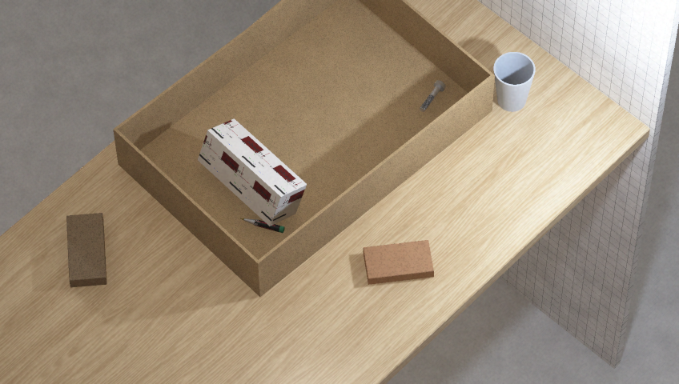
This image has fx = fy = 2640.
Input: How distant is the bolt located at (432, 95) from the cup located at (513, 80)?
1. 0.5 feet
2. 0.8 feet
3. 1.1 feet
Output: 1.
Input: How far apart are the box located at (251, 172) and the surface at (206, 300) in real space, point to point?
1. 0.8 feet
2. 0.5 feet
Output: 1.
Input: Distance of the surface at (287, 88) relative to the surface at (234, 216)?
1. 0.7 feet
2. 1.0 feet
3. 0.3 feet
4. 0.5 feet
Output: 2.
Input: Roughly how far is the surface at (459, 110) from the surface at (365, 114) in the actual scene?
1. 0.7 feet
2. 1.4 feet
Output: 1.
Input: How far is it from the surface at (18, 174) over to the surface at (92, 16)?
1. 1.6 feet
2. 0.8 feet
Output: 1.
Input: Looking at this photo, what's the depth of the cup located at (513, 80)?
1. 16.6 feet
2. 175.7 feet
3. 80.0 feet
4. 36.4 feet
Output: 1.
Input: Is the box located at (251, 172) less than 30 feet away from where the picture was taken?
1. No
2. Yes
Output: 2.
